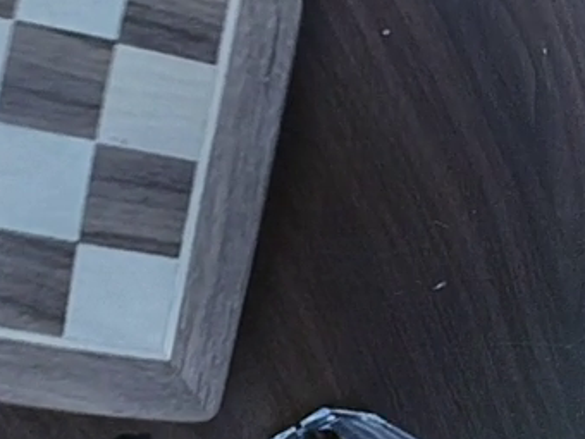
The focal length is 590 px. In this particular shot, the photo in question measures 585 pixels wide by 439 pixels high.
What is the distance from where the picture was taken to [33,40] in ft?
0.480

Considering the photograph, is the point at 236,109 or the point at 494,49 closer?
the point at 236,109

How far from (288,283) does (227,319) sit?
40 mm

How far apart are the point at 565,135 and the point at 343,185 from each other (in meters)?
0.126

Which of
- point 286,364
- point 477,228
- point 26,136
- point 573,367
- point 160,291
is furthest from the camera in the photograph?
point 573,367

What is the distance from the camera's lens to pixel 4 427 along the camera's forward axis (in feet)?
0.600

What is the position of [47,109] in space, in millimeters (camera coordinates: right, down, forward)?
(-68, -30, 151)

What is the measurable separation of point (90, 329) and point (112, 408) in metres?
0.028

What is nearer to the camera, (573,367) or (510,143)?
(510,143)

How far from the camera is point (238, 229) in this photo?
17.8 cm

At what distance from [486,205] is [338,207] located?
0.074 m

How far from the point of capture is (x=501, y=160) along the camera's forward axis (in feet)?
0.816

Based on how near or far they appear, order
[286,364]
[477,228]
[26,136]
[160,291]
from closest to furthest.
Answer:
1. [26,136]
2. [160,291]
3. [286,364]
4. [477,228]

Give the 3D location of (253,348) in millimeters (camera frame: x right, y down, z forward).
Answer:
(-14, 48, 215)

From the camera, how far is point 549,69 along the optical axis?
255 millimetres

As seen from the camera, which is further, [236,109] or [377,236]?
[377,236]

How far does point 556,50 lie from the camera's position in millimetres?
256

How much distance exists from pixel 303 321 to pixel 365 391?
4.6cm

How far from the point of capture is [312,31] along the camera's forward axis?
206mm

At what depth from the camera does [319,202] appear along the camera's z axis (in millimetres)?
216

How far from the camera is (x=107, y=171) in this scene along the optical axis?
0.525ft

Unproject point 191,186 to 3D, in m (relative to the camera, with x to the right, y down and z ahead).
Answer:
(-0.030, -0.010, 0.170)

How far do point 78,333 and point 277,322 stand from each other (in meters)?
0.078
